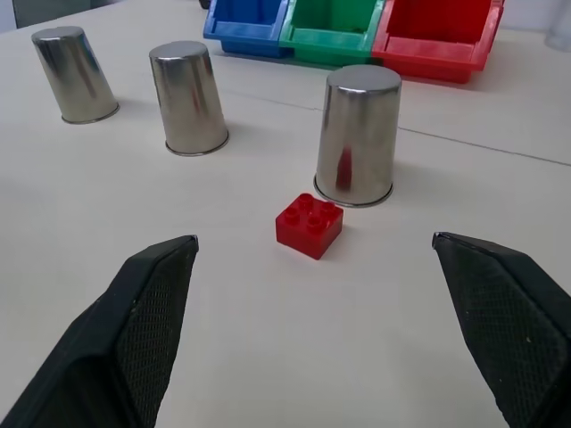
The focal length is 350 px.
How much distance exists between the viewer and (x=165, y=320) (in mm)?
76

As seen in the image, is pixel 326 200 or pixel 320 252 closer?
pixel 320 252

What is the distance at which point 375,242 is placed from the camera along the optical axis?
21.8cm

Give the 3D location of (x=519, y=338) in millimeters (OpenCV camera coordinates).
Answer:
(45, 23, 66)

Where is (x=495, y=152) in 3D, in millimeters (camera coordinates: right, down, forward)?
(176, -51, 286)

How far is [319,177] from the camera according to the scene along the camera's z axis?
25.4 centimetres

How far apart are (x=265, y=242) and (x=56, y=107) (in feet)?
1.062

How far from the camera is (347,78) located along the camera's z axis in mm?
218

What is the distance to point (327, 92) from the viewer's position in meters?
0.218

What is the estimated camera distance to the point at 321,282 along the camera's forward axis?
19.8 centimetres

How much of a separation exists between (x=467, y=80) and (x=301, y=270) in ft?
1.066

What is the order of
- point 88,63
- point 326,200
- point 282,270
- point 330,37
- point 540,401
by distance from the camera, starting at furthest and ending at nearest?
1. point 330,37
2. point 88,63
3. point 326,200
4. point 282,270
5. point 540,401

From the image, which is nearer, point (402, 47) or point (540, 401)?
point (540, 401)

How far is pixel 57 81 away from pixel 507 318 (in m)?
0.400

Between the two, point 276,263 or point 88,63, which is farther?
point 88,63

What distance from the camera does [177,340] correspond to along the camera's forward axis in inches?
3.31

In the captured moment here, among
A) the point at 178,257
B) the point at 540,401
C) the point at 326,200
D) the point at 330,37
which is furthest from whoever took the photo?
the point at 330,37

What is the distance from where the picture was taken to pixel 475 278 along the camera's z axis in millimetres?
81

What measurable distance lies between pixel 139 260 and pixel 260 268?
0.134m

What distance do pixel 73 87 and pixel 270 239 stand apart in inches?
10.42

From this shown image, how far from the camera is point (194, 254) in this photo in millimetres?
101

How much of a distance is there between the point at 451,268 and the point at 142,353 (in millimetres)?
78

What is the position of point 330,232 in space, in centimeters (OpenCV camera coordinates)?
(3.0, 1.1, 21.1)
